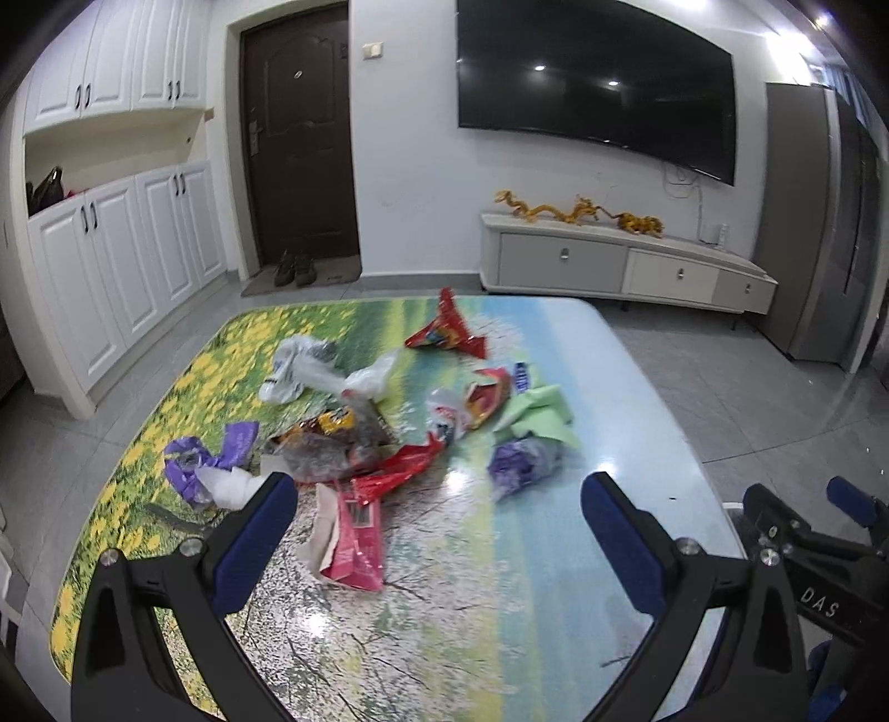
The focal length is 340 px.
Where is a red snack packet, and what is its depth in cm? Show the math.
Location: (445, 331)
Edge pixels: (445, 349), (454, 298)
Size in pixels = √((454 − 445)² + (349 − 298)²) = 52 px
Real size ≈ 5.7 cm
Depth = focal length × real size ÷ size in pixels = 340 × 5.7 ÷ 52 = 37.3 cm
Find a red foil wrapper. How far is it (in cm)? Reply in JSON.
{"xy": [398, 472], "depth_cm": 23.5}
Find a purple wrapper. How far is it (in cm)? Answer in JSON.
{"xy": [222, 456], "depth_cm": 23.1}
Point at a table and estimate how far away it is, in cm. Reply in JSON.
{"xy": [500, 611], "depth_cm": 16.3}
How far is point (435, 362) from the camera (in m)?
0.370
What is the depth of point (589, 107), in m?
1.064
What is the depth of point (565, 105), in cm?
107.6
